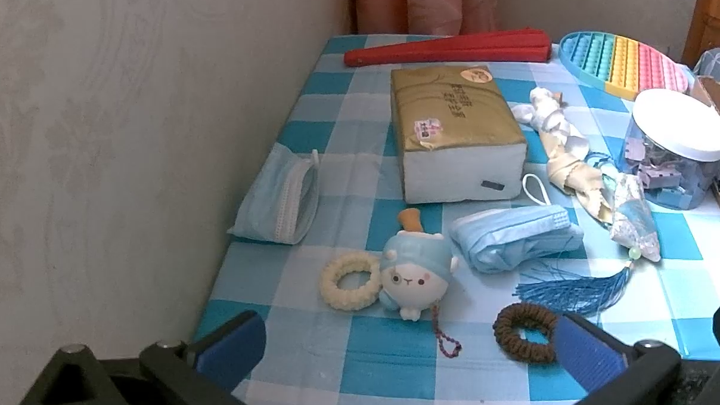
From the camera's view, which side of the plush doll faces away from the rainbow pop toy, right or left, so a sideways reach there won't hit the rainbow pop toy?
Left.
To keep the plush doll from colliding with the rainbow pop toy, which sideways direction in the image should it not be moved, right or left?
Right.
